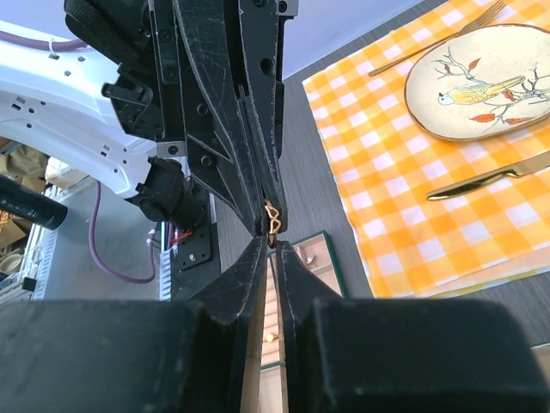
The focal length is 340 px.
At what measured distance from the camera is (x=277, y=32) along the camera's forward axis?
0.551ft

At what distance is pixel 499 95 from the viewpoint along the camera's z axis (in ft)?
1.459

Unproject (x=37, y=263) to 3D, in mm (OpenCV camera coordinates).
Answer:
(-587, 141, 818)

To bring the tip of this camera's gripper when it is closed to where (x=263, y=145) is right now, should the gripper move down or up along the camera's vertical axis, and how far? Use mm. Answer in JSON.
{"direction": "up", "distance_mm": 46}

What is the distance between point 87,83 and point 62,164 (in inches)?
27.59

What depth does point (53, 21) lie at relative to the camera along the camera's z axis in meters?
0.581

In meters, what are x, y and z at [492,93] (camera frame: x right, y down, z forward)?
(0.293, -0.153, 0.451)

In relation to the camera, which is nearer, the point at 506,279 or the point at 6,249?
the point at 506,279

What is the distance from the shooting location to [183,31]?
0.510ft

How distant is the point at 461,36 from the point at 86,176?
0.896 m

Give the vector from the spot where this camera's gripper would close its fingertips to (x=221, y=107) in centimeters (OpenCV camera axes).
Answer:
(-2.3, -6.4, 0.8)

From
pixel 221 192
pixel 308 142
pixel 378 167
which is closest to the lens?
pixel 221 192

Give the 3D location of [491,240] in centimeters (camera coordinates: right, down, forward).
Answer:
(24.3, 3.9, 37.7)

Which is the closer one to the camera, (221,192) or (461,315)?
(461,315)

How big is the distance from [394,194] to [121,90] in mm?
348

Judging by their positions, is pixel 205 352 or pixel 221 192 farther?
pixel 221 192

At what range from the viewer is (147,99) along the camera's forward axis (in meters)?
0.288

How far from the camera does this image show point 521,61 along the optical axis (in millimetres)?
451

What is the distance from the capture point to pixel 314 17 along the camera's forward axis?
649mm

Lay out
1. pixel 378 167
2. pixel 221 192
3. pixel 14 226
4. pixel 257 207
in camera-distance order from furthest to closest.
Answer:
pixel 14 226 > pixel 378 167 > pixel 221 192 > pixel 257 207

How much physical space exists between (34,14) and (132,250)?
1.464 ft

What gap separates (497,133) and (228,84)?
0.389 metres

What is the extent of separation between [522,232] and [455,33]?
0.345 m

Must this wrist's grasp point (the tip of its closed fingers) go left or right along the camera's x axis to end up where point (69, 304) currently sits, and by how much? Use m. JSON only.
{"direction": "left", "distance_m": 0.018}

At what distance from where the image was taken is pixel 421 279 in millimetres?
393

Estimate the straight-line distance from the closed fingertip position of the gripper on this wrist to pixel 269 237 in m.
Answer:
0.004

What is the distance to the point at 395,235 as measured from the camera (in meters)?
0.426
